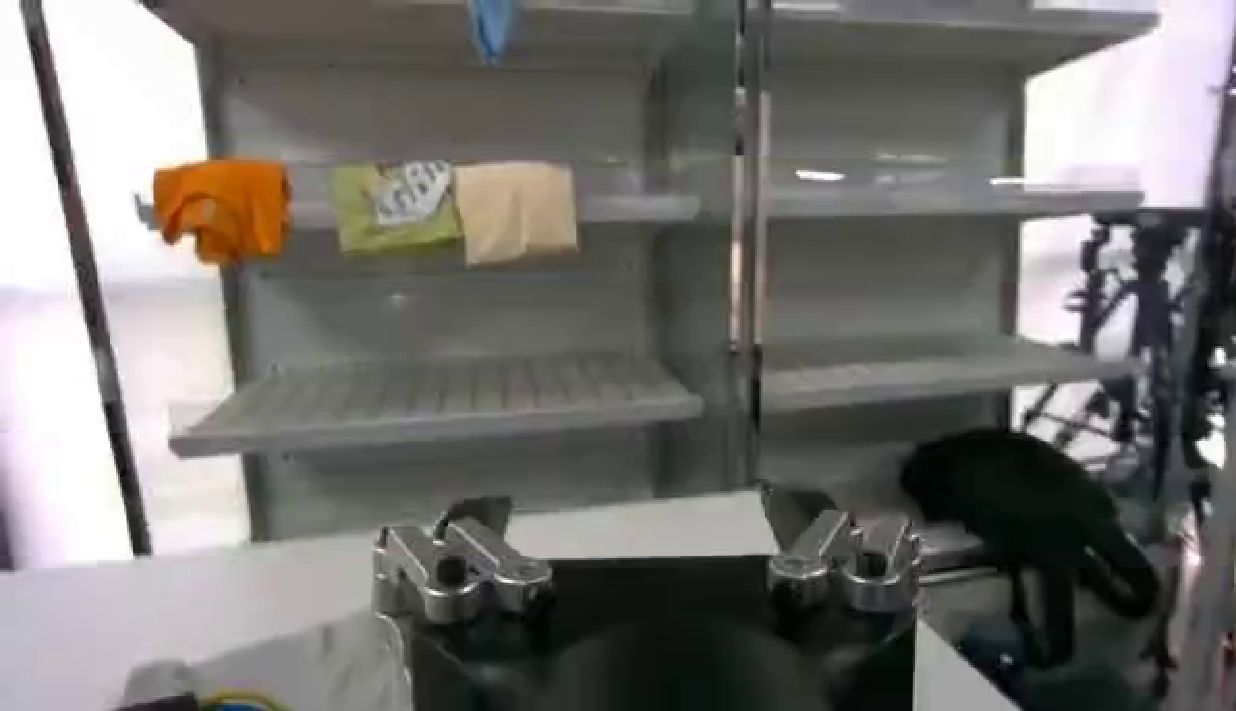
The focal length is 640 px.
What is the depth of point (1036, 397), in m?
1.852
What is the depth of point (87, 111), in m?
1.429
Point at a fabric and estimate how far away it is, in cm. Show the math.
Pixel: (221, 198)
Opposite edges: (155, 211), (286, 211)
Span in pixels = 286 - 155 = 131 px
Real span ≈ 19.0 cm
Depth = focal length × real span / span in pixels = 640 × 19.0 / 131 = 92.8 cm
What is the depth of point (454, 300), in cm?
144.7
